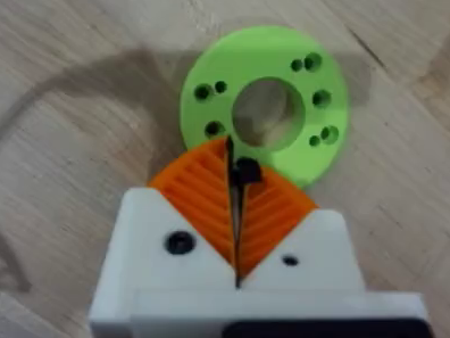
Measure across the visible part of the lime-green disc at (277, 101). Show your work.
Physical size ≈ 9.0 cm
Edges: (189, 71), (347, 125)
Size in the image = √((347 - 189)² + (125 - 71)²) = 167 px
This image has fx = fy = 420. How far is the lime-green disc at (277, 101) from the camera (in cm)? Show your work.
Distance from the camera = focal length · physical size / size in the image = 420 · 9.0 / 167 = 22.6 cm
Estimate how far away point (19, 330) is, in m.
0.220
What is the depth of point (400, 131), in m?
0.242
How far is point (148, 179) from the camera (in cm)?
22.1
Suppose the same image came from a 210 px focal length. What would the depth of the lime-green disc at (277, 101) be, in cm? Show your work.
Distance from the camera = focal length · physical size / size in the image = 210 · 9.0 / 167 = 11.3 cm
